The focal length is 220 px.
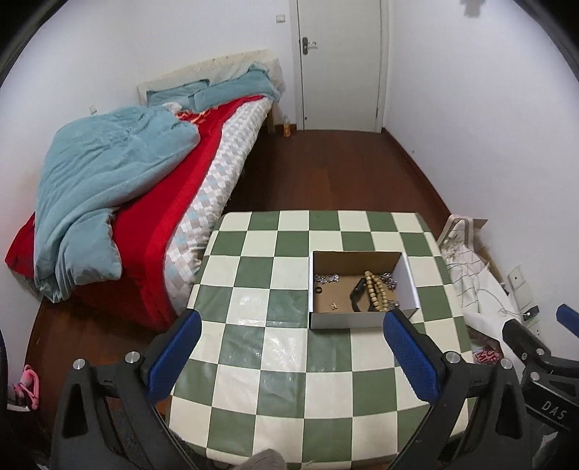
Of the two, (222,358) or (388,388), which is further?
(222,358)

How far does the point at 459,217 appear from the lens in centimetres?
71.7

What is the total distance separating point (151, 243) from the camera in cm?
46.1

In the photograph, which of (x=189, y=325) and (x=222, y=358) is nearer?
(x=189, y=325)

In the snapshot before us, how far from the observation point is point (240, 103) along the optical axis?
137.0cm

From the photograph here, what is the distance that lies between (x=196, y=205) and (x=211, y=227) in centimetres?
8.4

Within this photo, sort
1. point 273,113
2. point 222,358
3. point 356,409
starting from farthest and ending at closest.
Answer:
point 273,113
point 222,358
point 356,409

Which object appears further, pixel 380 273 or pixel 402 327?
pixel 380 273

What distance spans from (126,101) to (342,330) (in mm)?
2860

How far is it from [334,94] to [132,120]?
1846 millimetres

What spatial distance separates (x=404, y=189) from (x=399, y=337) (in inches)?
61.94

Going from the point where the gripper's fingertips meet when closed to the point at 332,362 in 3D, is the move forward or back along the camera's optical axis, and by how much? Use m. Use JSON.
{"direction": "forward", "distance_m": 0.198}

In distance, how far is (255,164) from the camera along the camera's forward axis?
5.526 feet

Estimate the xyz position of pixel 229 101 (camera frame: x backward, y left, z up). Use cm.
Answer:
(-148.3, 50.2, 117.2)

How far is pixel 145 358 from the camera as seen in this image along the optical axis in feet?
0.216

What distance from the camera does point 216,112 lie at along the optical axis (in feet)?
4.184

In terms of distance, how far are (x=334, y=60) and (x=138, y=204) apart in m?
2.120

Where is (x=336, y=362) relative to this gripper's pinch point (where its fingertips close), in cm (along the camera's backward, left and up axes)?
(-19.8, -7.5, -16.0)

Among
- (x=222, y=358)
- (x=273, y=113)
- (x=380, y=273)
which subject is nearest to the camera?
(x=222, y=358)

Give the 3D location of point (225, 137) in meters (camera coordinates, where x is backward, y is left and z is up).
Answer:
(-0.932, 0.311, 0.513)

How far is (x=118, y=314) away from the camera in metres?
0.581

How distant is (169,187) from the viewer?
624 millimetres

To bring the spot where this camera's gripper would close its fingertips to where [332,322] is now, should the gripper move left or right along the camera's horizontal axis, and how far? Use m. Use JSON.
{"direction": "right", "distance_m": 0.068}

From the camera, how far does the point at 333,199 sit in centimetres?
133.2

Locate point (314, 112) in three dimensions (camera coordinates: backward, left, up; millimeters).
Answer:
(-2021, -247, 1385)

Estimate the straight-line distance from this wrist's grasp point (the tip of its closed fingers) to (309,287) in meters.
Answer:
0.222

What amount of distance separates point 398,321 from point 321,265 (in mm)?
329
